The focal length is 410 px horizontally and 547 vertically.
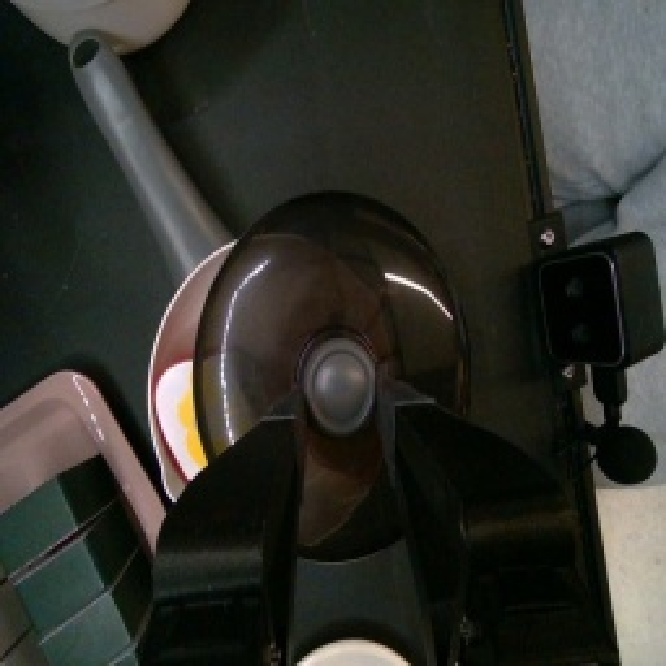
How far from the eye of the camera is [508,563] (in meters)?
0.071

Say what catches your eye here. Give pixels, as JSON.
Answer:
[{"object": "lid", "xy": [326, 287]}, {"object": "pan", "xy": [178, 391]}]
